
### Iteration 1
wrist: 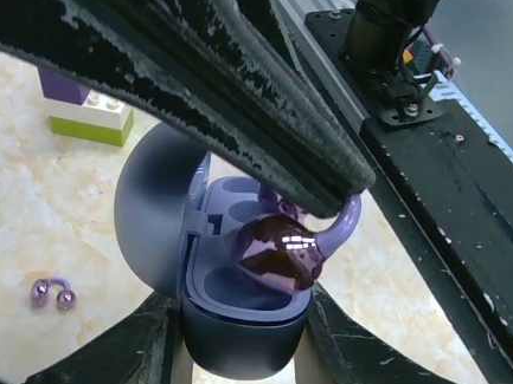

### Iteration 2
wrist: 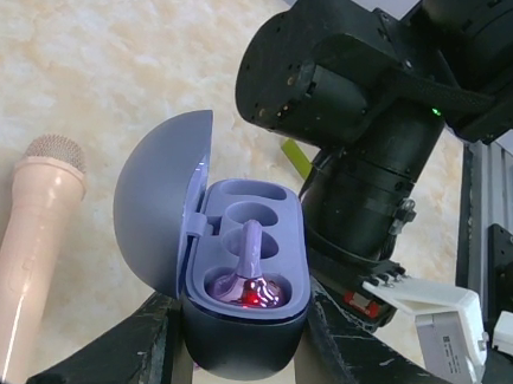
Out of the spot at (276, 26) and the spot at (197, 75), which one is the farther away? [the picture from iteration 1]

The spot at (276, 26).

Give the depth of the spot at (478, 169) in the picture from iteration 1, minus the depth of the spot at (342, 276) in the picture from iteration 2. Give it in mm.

196 mm.

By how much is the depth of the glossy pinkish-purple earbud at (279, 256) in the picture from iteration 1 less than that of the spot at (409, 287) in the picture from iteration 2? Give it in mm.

193 mm.

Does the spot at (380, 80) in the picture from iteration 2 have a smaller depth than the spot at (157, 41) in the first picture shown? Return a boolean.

False

